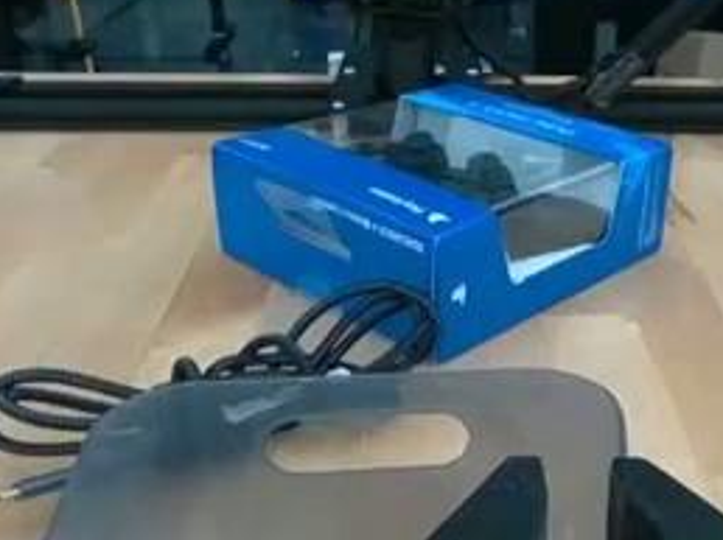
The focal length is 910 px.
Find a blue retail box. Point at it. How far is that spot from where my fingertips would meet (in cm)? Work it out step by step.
Where the fingertips would meet: at (577, 497), depth ≈ 11.0 cm
Blue retail box: at (432, 191), depth ≈ 43.5 cm
Ahead = object depth - fingertip depth = 43.5 - 11.0 = 32.5 cm
Right of the fingertips ≈ -3.9 cm
Down from the fingertips ≈ -9.0 cm
Straight-line distance = sqrt(ahead^2 + right^2 + down^2) = sqrt(32.5^2 + (-3.9)^2 + (-9.0)^2) = 33.9 cm
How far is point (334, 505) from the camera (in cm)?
27.8
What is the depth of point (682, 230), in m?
0.572
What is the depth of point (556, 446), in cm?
26.2
